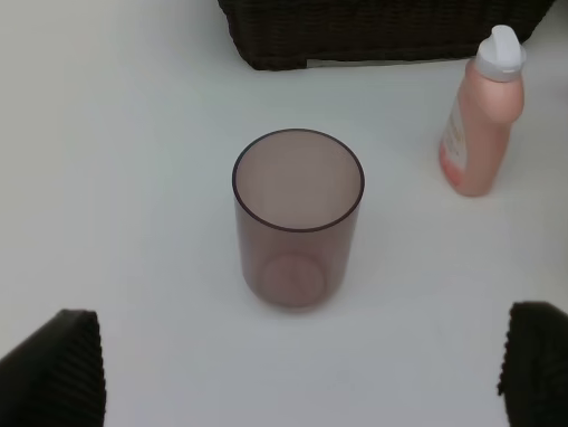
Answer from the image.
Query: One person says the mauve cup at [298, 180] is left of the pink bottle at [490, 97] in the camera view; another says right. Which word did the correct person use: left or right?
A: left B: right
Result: A
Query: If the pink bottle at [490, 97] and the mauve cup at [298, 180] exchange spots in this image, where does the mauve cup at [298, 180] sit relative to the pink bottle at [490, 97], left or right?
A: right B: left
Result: A
